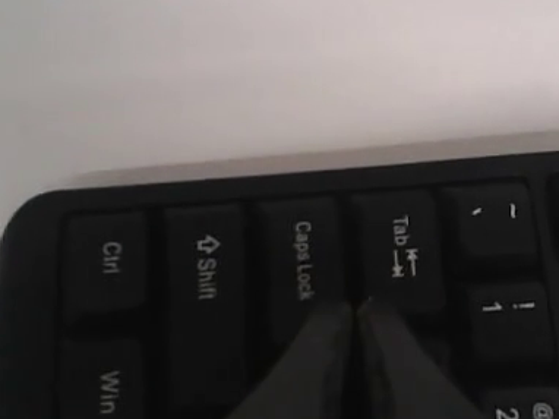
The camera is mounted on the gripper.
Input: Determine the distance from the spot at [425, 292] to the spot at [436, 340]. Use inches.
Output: approximately 0.4 inches
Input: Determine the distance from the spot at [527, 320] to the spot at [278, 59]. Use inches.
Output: approximately 3.2 inches
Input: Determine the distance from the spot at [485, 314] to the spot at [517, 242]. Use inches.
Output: approximately 0.6 inches
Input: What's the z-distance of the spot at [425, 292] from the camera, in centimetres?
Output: approximately 13.3 centimetres
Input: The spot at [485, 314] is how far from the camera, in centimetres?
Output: approximately 13.1 centimetres
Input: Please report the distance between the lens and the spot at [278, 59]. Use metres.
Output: approximately 0.168 metres
